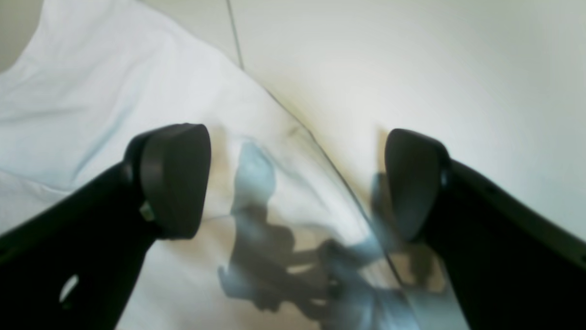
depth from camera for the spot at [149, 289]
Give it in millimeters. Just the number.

189

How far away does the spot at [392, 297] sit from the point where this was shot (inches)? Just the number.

5.5

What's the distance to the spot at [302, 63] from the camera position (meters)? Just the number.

0.150

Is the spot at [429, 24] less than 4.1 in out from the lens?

No.

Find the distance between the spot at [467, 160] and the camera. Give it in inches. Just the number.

5.0

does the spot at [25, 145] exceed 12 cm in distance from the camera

Yes.

